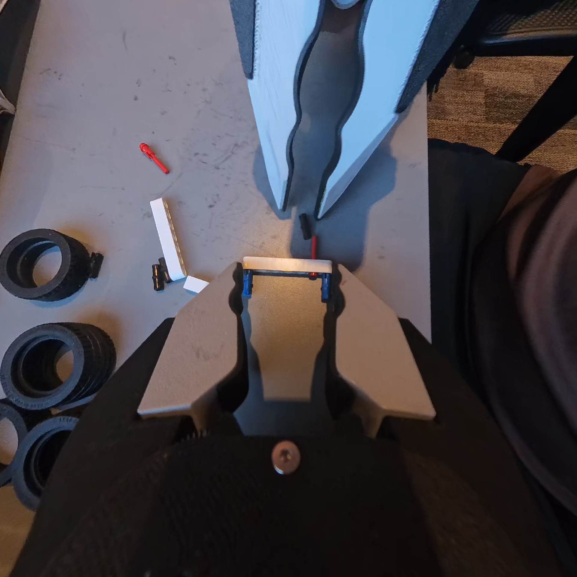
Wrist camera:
Prompt: Which is closer to where the photo was taken from, point x=366, y=416 or point x=521, y=62?
Response: point x=366, y=416

Prompt: Tell me if point x=19, y=209 is nearer to the camera than 90 millimetres. (Y/N)
Response: N

Prompt: Point x=515, y=93 to point x=374, y=219, how far?
Response: around 1404 millimetres

Prompt: Could you estimate how far point x=287, y=113 is from the camera?
Response: around 115 millimetres

Prompt: Compare the depth of point x=515, y=93 and point x=238, y=83; which is closer to the camera?
Response: point x=238, y=83

Prompt: Estimate the distance from the camera to point x=374, y=219.
Response: around 161 millimetres

